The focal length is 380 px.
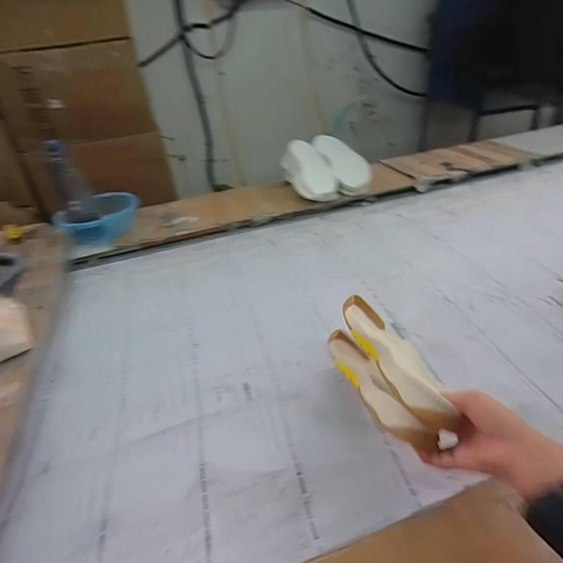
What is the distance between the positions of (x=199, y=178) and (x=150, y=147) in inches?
19.95

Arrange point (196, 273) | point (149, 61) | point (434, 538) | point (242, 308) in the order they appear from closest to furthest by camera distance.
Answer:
point (434, 538) → point (242, 308) → point (196, 273) → point (149, 61)

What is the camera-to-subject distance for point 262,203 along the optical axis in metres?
1.189

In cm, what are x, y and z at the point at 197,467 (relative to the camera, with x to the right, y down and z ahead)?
(-11.5, 25.6, 52.5)

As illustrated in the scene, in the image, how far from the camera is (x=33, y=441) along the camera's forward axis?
0.579 metres

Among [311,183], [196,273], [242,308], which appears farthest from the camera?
[311,183]

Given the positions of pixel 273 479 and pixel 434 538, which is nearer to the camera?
pixel 434 538

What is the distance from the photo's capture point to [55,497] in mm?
511

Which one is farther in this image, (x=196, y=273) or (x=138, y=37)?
(x=138, y=37)

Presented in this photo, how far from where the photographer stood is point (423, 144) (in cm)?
259.5

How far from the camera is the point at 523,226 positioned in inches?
40.95

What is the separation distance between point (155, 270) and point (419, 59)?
2144mm

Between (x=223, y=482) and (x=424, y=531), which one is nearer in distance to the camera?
(x=424, y=531)

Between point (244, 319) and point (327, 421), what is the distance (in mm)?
286

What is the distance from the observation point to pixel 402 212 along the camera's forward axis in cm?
115.2

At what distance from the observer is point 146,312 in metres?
0.835

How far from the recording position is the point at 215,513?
1.559 ft

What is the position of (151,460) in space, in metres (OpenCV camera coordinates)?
(-0.185, 0.253, 0.541)

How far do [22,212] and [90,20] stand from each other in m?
0.899

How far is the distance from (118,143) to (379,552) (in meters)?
1.937

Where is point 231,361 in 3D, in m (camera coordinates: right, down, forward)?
(-0.089, 0.141, 0.674)

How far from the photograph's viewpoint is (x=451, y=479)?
1.572ft

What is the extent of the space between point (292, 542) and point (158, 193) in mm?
1902
